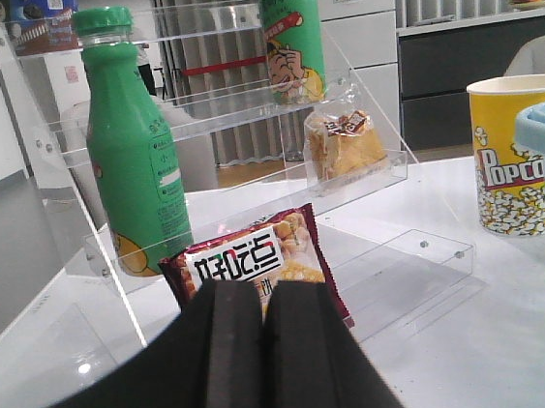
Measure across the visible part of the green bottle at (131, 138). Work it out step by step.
Actual size ≈ 6.4 cm
Opposite edges: (87, 151), (169, 128)
Size in the image = sqrt((169 - 87)^2 + (151 - 128)^2) = 85 px
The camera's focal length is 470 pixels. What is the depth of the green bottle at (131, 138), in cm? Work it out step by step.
Distance from the camera = focal length * actual size / size in the image = 470 * 6.4 / 85 = 35.4 cm
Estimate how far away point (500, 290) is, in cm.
47.6
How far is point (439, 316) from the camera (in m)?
0.450
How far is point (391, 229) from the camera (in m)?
0.652
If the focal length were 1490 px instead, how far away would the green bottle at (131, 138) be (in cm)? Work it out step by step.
Distance from the camera = focal length * actual size / size in the image = 1490 * 6.4 / 85 = 112.2 cm
